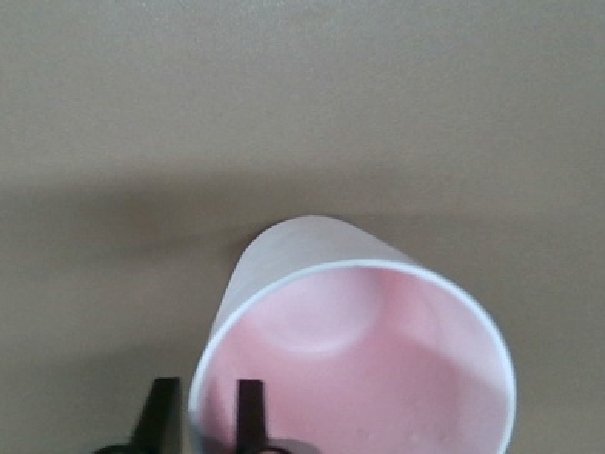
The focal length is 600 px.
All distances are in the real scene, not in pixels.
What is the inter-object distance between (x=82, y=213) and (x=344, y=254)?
0.104 m

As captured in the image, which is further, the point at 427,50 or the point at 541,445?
the point at 541,445

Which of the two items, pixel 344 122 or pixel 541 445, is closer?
pixel 344 122

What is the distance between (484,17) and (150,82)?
0.113 meters

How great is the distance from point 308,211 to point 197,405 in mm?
92

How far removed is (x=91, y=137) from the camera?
0.191 meters

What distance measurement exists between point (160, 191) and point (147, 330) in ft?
0.167

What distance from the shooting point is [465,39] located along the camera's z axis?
0.201 metres

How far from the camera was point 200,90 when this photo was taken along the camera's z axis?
0.632 ft

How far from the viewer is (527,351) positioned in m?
0.236

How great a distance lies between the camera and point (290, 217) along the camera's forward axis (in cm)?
20.8

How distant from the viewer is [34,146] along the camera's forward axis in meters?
0.189

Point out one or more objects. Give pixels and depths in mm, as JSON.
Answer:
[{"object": "cup", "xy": [364, 354], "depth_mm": 208}]

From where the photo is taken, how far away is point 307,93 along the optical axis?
7.80 inches

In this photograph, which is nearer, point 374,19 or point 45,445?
point 374,19

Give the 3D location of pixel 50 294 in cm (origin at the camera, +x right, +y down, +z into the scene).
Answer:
(-8.9, 2.4, 20.3)

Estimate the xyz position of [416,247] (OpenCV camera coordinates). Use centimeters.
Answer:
(4.0, 0.7, 21.8)

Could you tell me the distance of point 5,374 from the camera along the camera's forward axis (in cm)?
20.9
